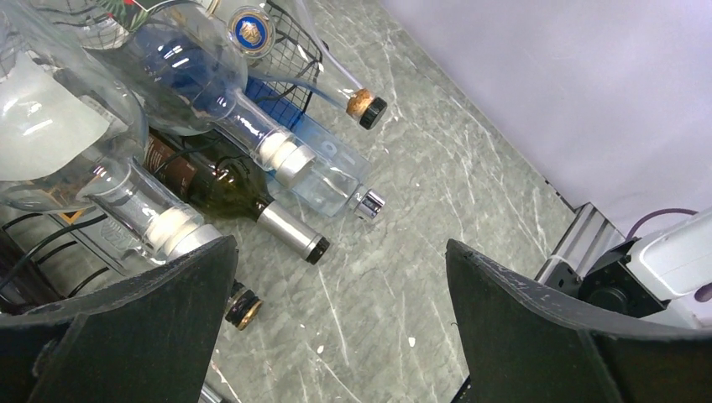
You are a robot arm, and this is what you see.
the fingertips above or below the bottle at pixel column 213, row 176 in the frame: below
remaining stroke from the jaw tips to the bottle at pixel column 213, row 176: 14 cm
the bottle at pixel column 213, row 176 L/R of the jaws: left
